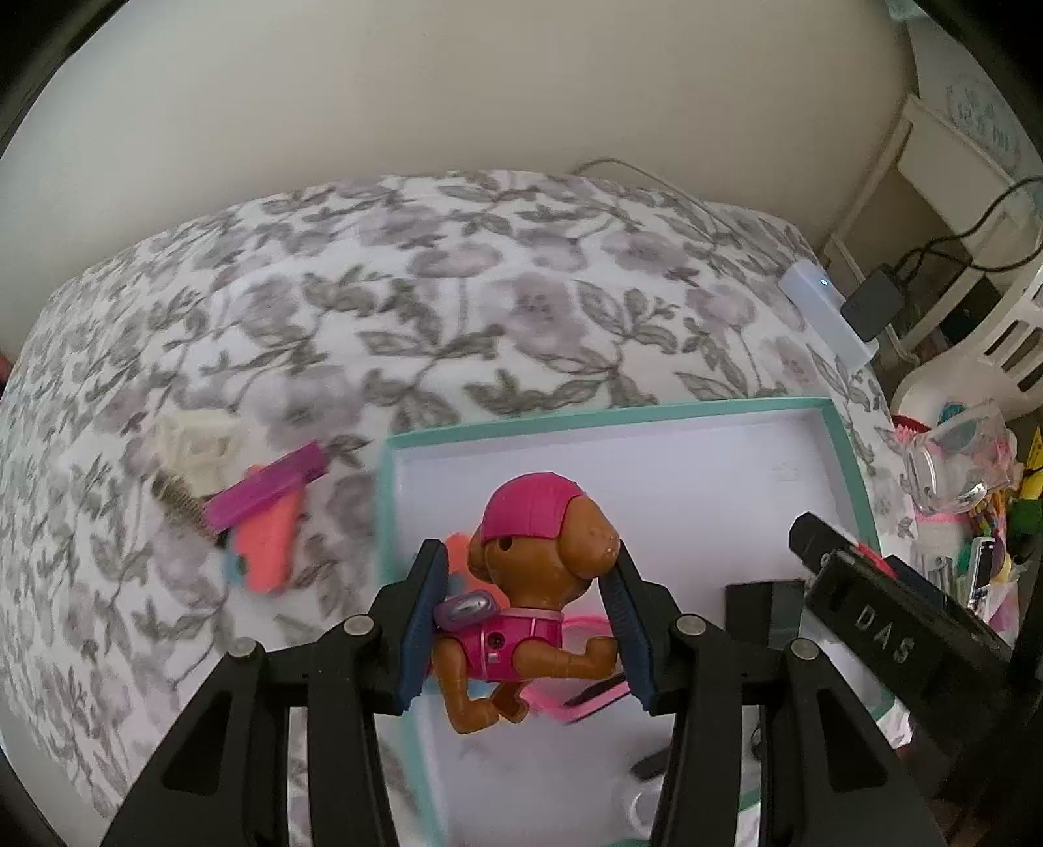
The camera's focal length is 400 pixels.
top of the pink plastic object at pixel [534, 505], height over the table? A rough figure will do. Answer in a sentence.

Measured up from the table, the highest point of the pink plastic object at pixel [534, 505] is at 4 inches.

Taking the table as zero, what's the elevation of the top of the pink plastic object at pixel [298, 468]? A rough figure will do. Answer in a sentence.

Measured up from the table, the highest point of the pink plastic object at pixel [298, 468] is at 1 inch.

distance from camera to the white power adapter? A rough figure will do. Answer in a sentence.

Judging by eye, the white power adapter is 11 inches from the camera.

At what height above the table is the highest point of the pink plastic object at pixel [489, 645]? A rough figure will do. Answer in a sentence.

Measured up from the table, the highest point of the pink plastic object at pixel [489, 645] is at 4 inches.

